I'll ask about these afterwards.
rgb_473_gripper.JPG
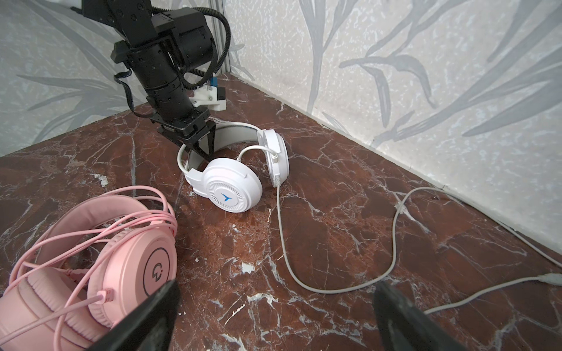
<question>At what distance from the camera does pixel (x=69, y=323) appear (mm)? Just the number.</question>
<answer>182</answer>
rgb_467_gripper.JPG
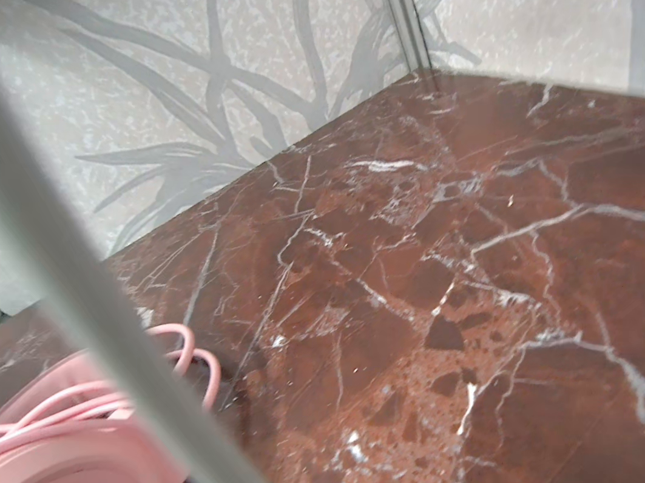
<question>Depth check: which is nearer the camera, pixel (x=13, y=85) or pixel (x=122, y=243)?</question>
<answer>pixel (x=13, y=85)</answer>
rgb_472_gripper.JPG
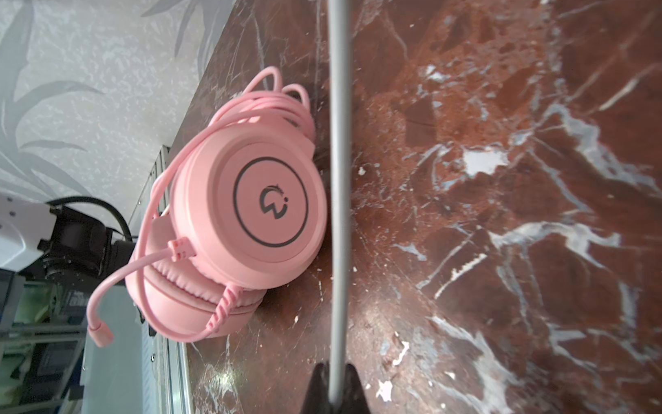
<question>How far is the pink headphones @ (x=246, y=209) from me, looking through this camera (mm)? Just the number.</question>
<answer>158</answer>
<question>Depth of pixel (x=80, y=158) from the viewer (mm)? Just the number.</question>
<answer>596</answer>
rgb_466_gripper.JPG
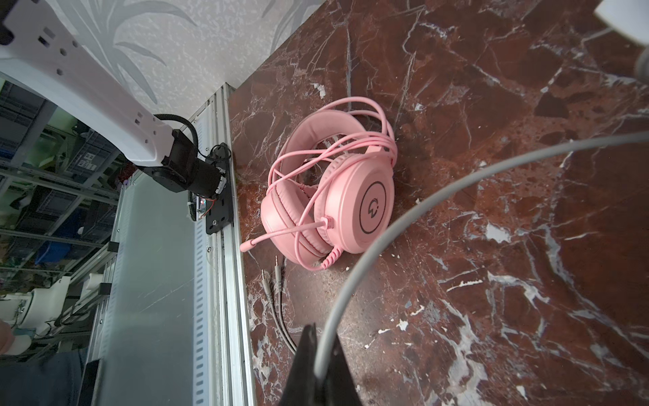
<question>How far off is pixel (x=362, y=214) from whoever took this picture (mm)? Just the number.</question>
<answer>226</answer>
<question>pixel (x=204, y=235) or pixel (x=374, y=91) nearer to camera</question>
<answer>pixel (x=374, y=91)</answer>
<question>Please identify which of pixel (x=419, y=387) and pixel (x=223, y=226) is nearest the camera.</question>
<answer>pixel (x=419, y=387)</answer>
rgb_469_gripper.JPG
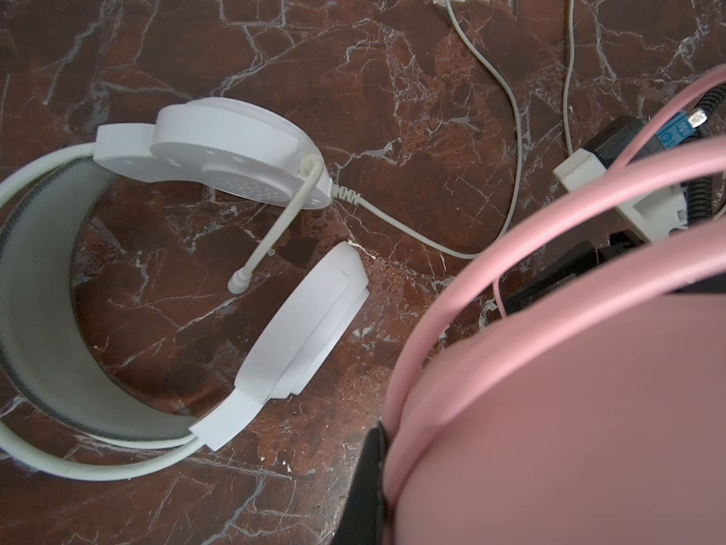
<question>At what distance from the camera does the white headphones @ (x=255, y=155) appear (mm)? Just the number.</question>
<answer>151</answer>
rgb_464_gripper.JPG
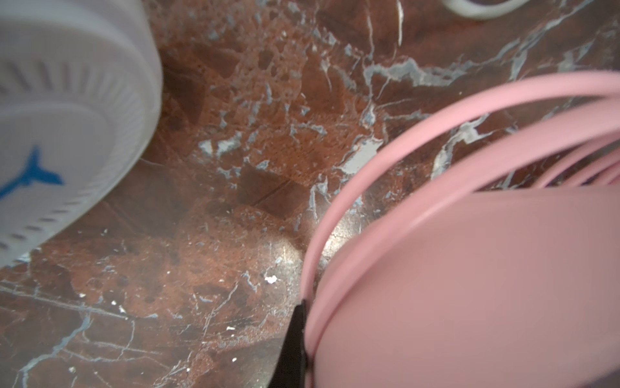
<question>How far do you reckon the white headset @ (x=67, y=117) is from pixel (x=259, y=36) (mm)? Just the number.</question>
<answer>66</answer>
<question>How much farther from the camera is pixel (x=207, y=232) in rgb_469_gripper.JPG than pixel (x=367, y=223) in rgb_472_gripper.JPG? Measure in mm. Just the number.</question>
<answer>57</answer>
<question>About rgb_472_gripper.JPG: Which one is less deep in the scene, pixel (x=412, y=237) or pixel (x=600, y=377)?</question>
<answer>pixel (x=600, y=377)</answer>
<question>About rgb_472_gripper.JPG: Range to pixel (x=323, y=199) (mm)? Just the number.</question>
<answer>194</answer>
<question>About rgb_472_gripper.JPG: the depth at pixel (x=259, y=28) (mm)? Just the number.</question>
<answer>399</answer>
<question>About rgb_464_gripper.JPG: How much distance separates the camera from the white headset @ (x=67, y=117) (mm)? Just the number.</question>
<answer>45</answer>
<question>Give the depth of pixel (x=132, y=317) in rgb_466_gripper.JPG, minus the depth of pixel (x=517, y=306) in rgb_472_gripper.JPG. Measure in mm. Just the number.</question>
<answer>416</answer>
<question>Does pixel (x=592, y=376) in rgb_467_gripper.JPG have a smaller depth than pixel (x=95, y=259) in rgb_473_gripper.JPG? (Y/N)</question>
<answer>Y</answer>
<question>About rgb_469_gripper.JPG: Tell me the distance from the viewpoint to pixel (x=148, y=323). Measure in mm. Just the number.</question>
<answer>229</answer>
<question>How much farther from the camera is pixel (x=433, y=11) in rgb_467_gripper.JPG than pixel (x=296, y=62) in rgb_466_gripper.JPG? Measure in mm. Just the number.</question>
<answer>136</answer>
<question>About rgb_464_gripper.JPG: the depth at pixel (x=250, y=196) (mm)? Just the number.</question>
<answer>106</answer>
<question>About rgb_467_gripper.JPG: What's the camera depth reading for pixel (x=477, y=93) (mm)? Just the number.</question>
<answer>486</answer>
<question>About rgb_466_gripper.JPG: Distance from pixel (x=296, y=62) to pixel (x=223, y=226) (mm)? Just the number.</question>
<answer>356</answer>
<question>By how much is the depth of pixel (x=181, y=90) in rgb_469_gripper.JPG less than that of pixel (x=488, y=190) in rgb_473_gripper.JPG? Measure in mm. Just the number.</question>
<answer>133</answer>
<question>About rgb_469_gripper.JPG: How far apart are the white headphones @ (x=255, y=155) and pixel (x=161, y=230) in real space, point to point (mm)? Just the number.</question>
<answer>129</answer>
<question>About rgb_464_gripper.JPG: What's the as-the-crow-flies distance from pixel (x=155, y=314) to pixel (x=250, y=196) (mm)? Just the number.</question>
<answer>90</answer>
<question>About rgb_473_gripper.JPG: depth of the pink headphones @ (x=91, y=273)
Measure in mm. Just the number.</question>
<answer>186</answer>
